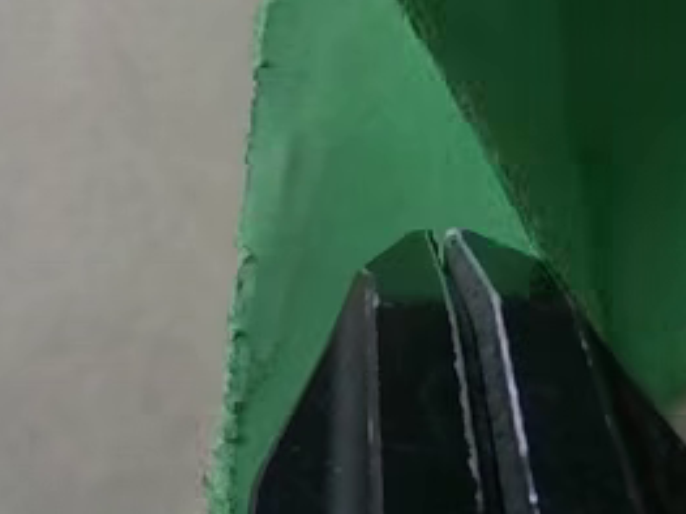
So is the surface at column 418, row 437 further from the camera than 0.1 m, would you say? Return a boolean.
Answer:
False
How much farther from the camera is the surface at column 63, row 157 than the surface at column 465, row 460, in m? Just the number.
Answer:
0.046
quick q: the surface at column 363, row 319 farther from cam than the surface at column 48, row 56? Return a boolean.
Answer:
False
